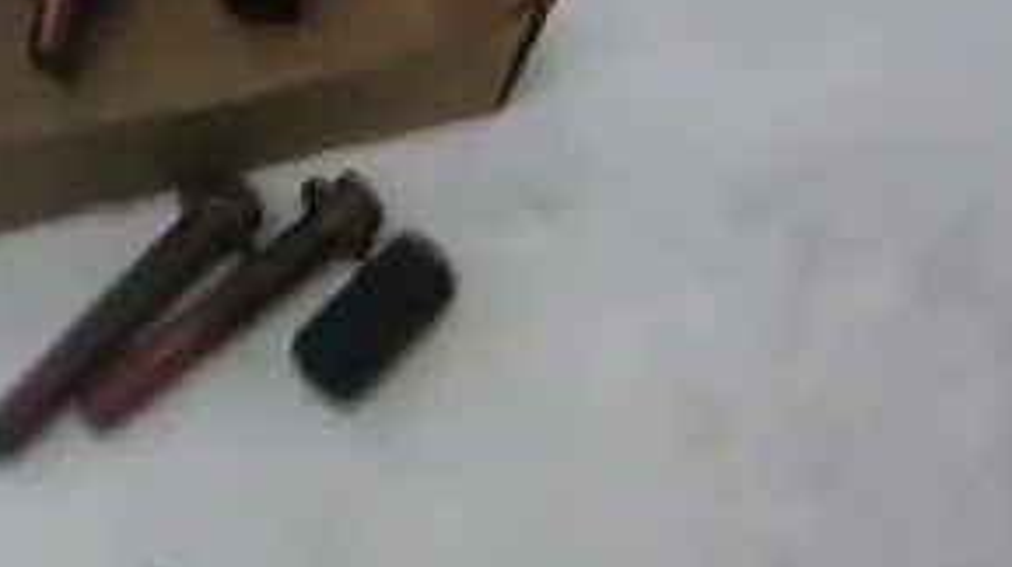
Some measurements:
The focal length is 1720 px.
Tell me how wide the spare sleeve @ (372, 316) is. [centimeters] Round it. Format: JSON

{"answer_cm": 2}

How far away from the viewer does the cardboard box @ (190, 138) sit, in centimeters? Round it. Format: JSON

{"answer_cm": 35}

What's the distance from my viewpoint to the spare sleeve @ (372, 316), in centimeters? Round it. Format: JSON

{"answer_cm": 35}

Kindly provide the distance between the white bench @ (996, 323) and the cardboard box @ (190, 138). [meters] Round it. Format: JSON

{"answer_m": 0.18}

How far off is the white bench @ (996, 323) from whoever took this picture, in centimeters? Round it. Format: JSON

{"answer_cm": 39}

